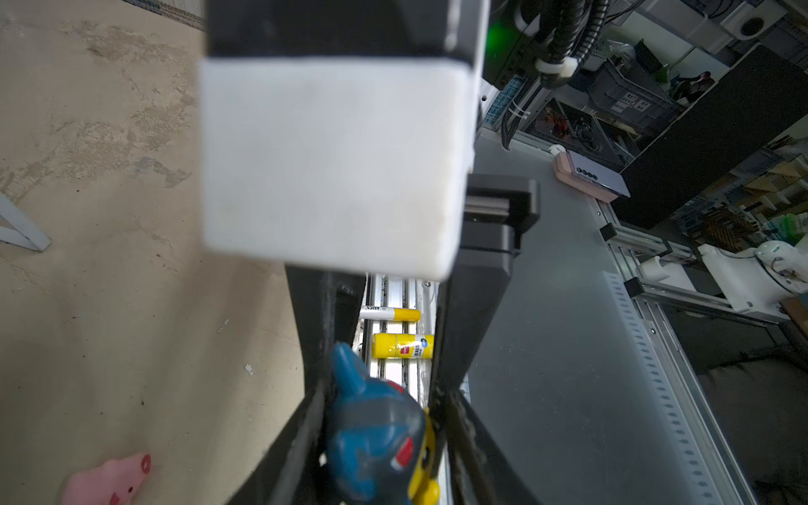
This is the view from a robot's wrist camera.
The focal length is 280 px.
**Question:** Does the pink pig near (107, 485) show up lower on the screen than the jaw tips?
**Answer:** yes

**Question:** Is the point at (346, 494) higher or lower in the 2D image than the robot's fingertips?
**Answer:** lower

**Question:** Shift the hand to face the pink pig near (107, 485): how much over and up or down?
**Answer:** 191 mm to the left, 139 mm down

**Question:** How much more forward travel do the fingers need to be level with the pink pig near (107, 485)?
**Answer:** 45 mm

